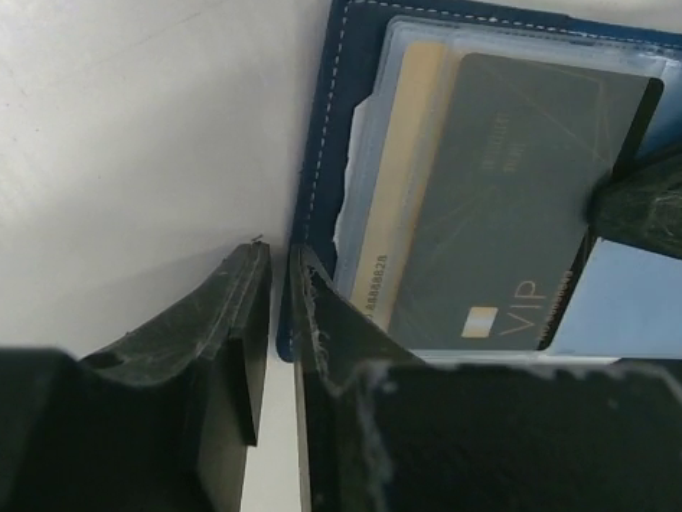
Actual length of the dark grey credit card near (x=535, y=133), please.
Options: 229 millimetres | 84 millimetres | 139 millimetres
84 millimetres
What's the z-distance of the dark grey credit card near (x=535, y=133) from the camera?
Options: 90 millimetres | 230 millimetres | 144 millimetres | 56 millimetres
144 millimetres
